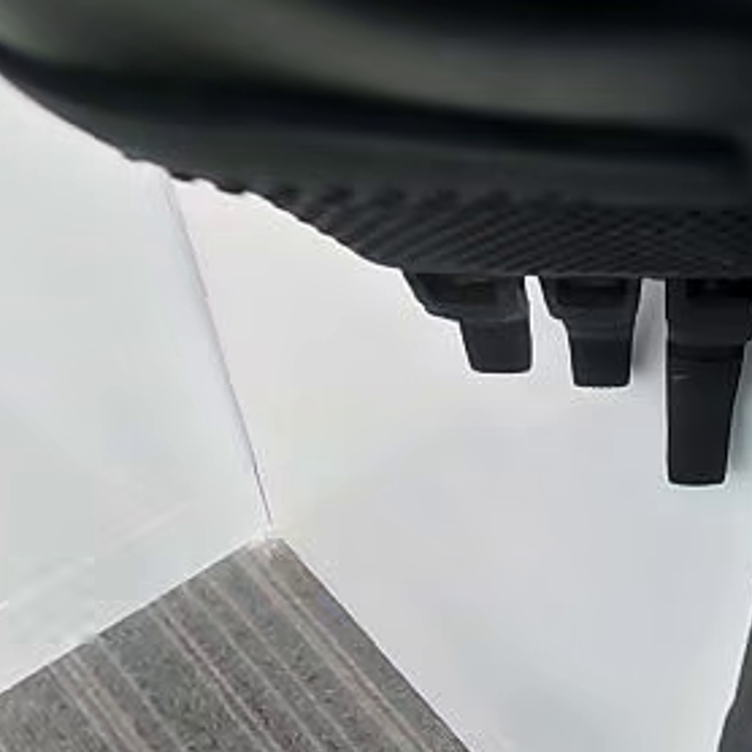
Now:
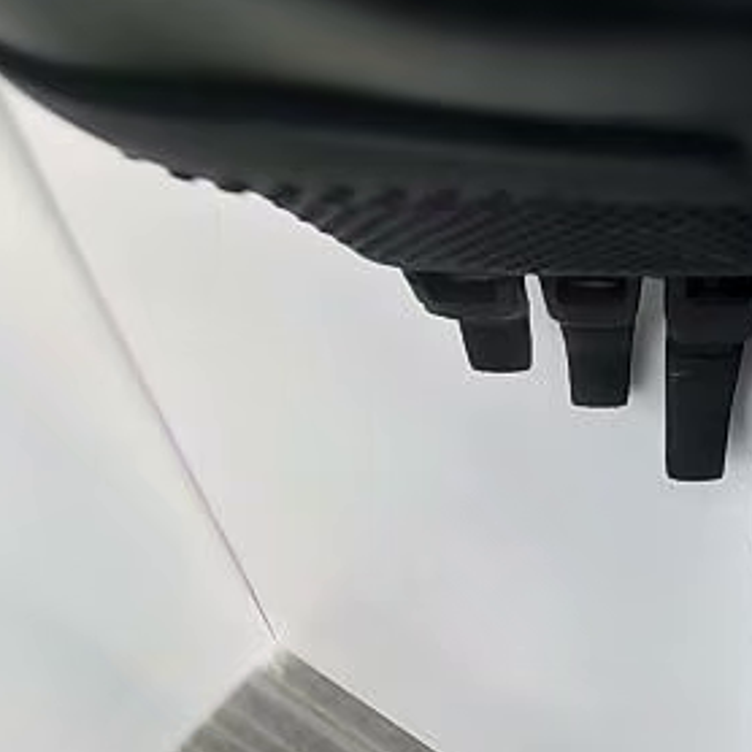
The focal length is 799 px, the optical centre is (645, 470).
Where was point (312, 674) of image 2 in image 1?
[298, 566]
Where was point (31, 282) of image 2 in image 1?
hidden
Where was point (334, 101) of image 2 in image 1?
on the gripper
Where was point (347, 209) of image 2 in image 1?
on the gripper
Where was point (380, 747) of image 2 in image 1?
[345, 653]
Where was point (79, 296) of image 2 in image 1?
hidden
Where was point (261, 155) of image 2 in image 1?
on the gripper
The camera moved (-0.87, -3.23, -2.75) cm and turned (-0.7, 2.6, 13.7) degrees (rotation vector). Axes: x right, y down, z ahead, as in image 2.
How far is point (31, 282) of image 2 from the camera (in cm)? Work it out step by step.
Match in image 1: hidden, so can't triangulate
Depth ≈ 31.8 cm
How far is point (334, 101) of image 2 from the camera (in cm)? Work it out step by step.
Match in image 1: it moves with the camera, so can't triangulate
Depth ≈ 5.3 cm
